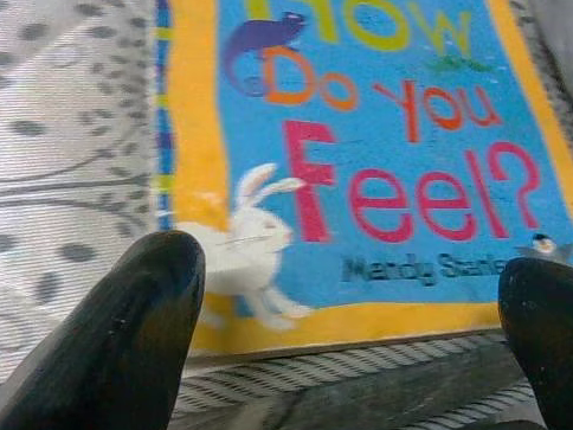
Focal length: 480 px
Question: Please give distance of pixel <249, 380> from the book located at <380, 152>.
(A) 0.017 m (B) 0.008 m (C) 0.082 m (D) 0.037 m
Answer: C

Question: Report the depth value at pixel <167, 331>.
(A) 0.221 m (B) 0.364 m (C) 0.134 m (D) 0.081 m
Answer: D

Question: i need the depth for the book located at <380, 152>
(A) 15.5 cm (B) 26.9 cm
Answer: A

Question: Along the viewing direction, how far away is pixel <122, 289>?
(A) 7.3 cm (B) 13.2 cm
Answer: A

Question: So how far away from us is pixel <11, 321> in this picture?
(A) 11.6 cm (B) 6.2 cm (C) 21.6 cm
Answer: A

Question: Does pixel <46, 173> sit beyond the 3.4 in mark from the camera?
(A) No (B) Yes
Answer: B

